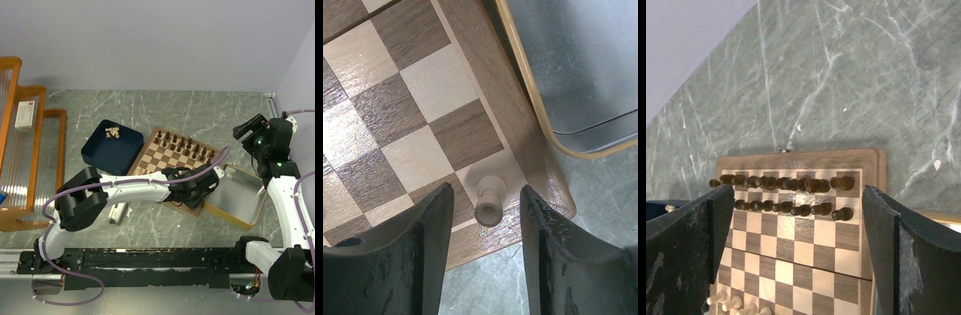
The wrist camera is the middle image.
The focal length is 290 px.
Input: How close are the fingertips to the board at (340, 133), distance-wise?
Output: The gap is 8.5 cm.
